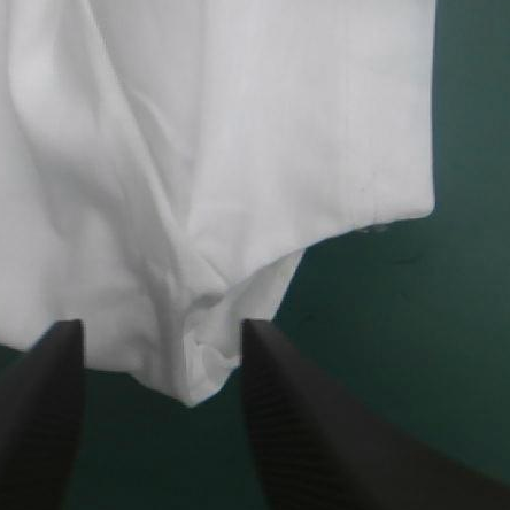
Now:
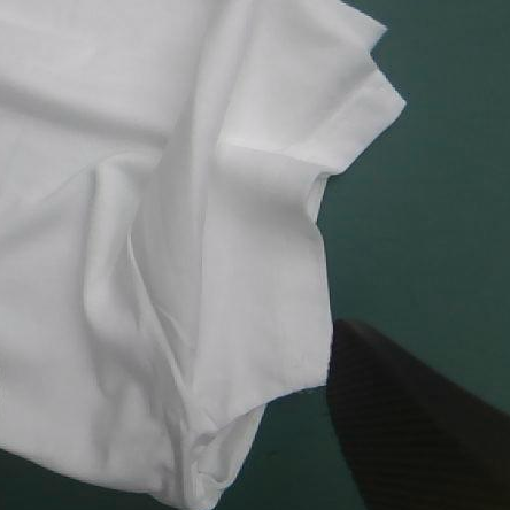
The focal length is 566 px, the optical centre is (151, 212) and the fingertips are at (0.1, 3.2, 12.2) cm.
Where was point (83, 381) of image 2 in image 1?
[22, 213]
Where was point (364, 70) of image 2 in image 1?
out of view
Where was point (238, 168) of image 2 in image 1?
out of view
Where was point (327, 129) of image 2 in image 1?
out of view
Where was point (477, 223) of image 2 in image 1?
out of view
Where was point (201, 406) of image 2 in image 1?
[201, 251]
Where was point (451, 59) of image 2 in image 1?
out of view
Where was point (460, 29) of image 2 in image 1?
out of view
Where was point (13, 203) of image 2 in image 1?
out of view
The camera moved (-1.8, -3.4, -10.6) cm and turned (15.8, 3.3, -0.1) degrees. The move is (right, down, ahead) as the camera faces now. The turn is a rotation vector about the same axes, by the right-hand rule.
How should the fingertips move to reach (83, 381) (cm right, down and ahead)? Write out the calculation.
Same point in image 1: (22, 213)
Lens distortion: small
Corrected for the turn = (22, 213) rotated by (-15.8, -3.3, 0.1) degrees = (-19, 374)
Parallax in x = -19 - 83 = -102 px
Pixels from centre = -19 - 151 = -170 px
Depth = (focal length * move right - pixels from centre * move ahead) / parallax = (566 * (-1.8) - (-170) * (-10.6)) / (-102) = (-1018.8 - 1802) / (-102) = -2820.8 / (-102) = 27.7 cm
Right of the camera = (x - centre x) * depth / focal length = (83 - 151) * 27.7 / 566 = -3.3 cm
Down from the camera = (y - centre y) * depth / focal length = (381 - 212) * 27.7 / 566 = 8.3 cm
Offset = (right, down, depth) - fingertips = (-3.3, 8.3, 27.7) - (0.1, 3.2, 12.2) = (-3.4, 5.1, 15.5) cm
Between the fingers? no
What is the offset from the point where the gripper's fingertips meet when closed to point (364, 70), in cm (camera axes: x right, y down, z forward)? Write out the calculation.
Same point in image 1: out of view, so can't triangulate
Estimated depth ≈ 26.2 cm
Right of the camera = (x - centre x) * depth / focal length = (364 - 151) * 26.2 / 566 = 9.9 cm
Down from the camera = (y - centre y) * depth / focal length = (70 - 212) * 26.2 / 566 = -6.6 cm
Offset = (right, down, depth) - fingertips = (9.9, -6.6, 26.2) - (0.1, 3.2, 12.2) = (9.8, -9.8, 14.0) cm
Between the fingers? no
